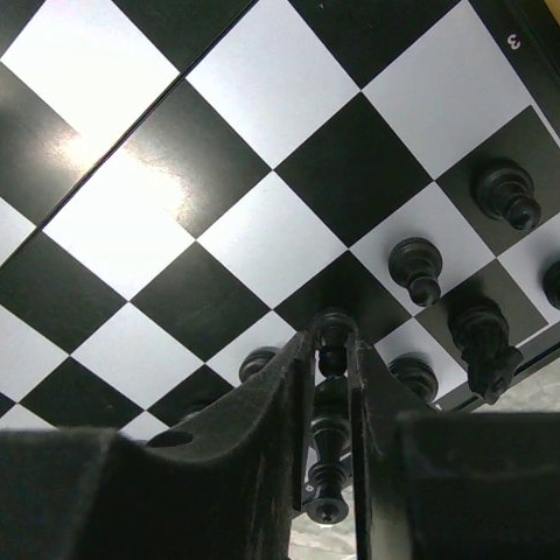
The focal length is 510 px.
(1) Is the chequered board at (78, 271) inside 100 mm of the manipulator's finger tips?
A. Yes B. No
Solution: A. Yes
